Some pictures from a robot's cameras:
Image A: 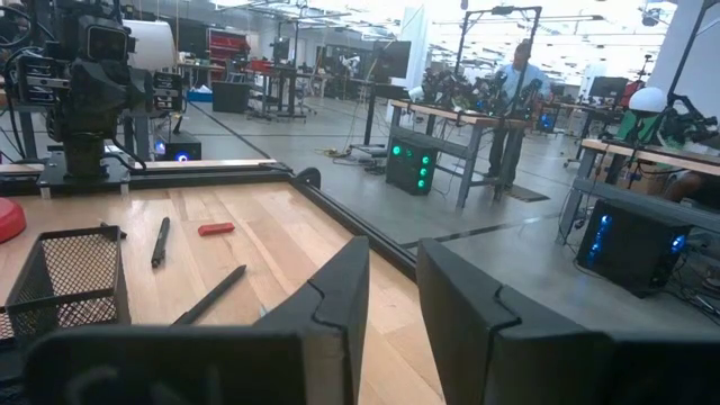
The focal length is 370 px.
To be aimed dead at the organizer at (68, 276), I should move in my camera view down.
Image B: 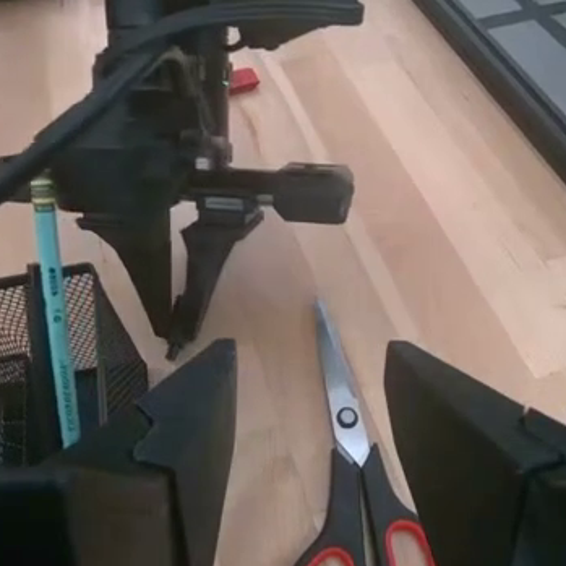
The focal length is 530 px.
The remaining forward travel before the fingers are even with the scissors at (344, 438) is 12.9 cm.
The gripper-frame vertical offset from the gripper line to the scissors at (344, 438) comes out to 10.8 cm down.
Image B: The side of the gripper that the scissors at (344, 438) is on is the right.
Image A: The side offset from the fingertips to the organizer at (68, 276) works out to 25.6 cm to the left.
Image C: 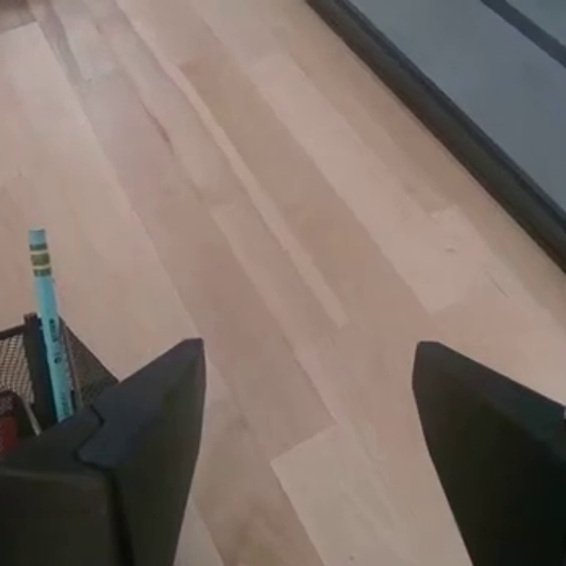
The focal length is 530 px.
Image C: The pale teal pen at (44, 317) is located 17.2 cm from the end effector's fingertips.
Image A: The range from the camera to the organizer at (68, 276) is 30.6 cm.
